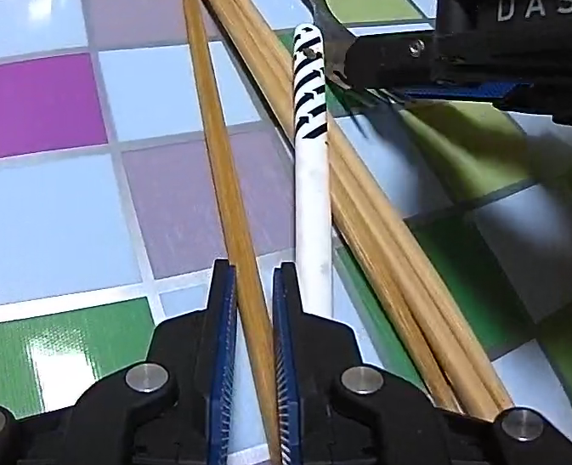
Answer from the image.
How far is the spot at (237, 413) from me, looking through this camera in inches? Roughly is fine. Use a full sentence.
The camera is separated from the spot at (237, 413) by 5 inches.
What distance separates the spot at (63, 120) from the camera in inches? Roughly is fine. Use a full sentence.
From the viewpoint of this photo, the spot at (63, 120) is 6 inches away.
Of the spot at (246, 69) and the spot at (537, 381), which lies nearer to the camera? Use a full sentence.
Depth-wise, of the spot at (246, 69) and the spot at (537, 381), the nearer is the spot at (537, 381).
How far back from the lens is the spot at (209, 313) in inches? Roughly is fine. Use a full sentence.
From the viewpoint of this photo, the spot at (209, 313) is 4 inches away.
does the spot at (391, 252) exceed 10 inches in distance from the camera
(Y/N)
N
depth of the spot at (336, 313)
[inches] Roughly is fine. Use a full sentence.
The camera is separated from the spot at (336, 313) by 5 inches.
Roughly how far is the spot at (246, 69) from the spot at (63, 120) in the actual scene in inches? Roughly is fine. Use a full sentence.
The direct distance between the spot at (246, 69) and the spot at (63, 120) works out to 3 inches.
